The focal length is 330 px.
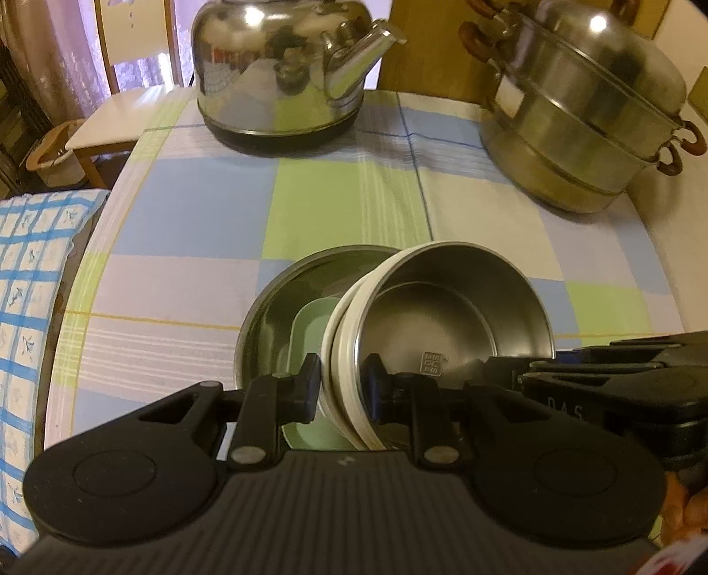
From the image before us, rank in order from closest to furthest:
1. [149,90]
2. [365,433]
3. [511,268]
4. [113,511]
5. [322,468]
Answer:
[113,511] < [322,468] < [365,433] < [511,268] < [149,90]

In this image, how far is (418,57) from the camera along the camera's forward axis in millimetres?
429

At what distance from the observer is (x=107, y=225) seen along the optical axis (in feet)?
1.002

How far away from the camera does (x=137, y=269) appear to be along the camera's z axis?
11.24 inches

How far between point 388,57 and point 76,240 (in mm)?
774

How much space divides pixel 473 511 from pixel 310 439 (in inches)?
8.32

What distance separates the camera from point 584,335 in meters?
0.298

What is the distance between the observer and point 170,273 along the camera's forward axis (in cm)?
28.8

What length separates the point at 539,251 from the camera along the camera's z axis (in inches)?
13.69

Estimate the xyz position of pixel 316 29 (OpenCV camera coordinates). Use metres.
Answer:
(-0.029, -0.246, 0.255)

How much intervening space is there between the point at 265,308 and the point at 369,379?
5.89 inches

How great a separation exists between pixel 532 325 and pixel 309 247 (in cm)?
21.8

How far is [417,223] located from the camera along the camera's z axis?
349 mm

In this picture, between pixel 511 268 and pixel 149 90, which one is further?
pixel 149 90

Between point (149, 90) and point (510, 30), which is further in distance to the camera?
point (149, 90)

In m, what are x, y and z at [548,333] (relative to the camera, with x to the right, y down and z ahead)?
(0.109, 0.029, 0.151)

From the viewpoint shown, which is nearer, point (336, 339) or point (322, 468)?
point (322, 468)

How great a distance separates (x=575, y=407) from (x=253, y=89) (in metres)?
0.374

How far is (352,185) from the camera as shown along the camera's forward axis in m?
0.367

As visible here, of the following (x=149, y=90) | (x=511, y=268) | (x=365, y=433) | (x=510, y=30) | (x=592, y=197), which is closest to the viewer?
(x=365, y=433)

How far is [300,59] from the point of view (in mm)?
279

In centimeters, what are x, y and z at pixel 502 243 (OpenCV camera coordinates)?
(18.0, -4.2, 34.7)

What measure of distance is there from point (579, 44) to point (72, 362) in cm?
59.7
